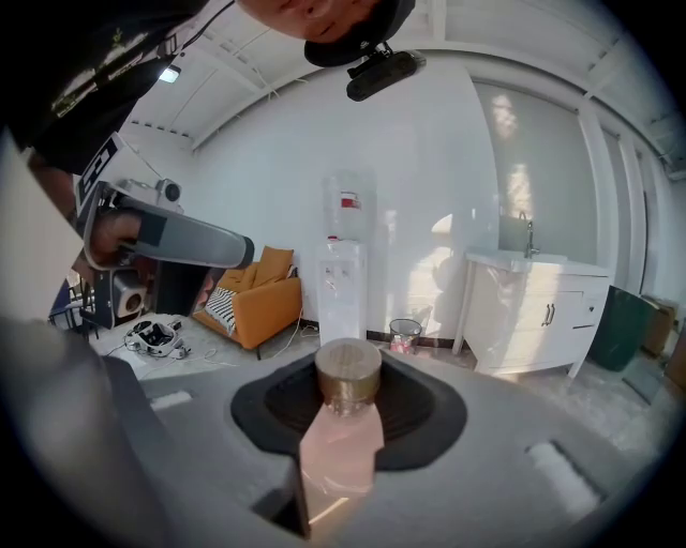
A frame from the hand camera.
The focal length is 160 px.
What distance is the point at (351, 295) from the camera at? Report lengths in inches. It's 42.2 inches away.
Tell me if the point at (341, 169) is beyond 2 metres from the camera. no
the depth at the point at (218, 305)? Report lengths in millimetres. The camera is 1174 millimetres from the point at (218, 305).
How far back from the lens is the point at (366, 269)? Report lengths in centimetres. 124.4 centimetres or so.
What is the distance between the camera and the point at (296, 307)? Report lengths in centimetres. About 149.6 centimetres.
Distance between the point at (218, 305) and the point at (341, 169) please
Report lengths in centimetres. Just about 159.2 centimetres.
